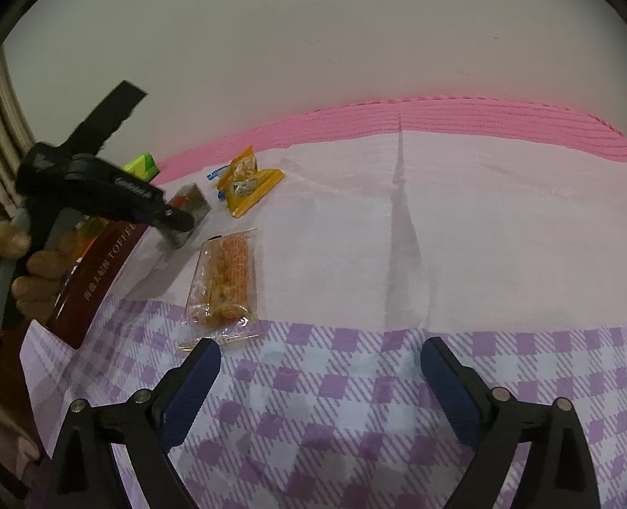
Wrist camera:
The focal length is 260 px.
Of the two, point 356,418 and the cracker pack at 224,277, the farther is the cracker pack at 224,277.
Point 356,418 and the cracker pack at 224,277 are 11.7 cm apart.
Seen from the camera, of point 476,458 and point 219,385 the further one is point 219,385.
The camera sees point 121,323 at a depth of 18.9 cm.
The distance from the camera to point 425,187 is 19.0 cm.
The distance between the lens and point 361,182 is 21.8 cm.
